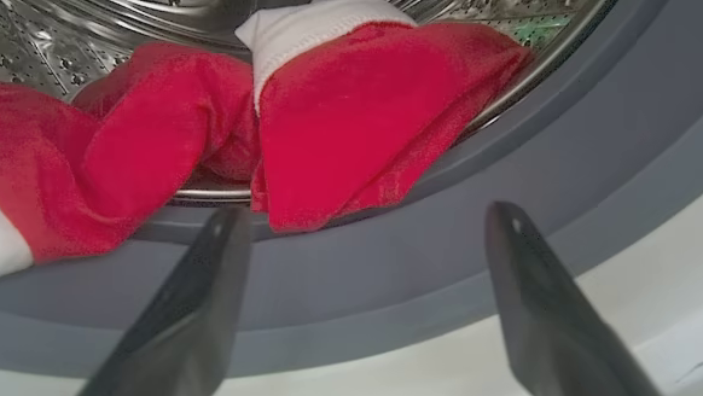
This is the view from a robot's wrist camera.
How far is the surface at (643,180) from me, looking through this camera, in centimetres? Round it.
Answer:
That's 17 centimetres.
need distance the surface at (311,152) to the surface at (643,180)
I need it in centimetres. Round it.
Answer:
About 12 centimetres.
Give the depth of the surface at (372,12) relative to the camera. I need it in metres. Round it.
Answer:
I'd say 0.23 metres.
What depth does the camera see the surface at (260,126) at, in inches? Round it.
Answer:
9 inches.
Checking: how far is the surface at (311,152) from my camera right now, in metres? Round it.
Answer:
Estimated at 0.23 metres.
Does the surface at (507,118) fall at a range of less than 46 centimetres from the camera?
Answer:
yes
